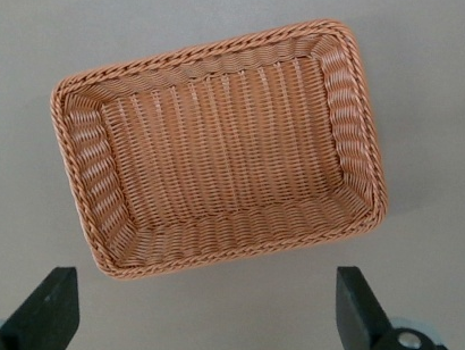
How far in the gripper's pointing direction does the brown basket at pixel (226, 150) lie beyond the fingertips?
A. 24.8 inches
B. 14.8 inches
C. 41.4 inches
B

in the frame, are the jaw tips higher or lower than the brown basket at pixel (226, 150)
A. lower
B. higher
A

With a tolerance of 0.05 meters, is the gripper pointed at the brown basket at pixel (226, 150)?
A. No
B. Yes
B

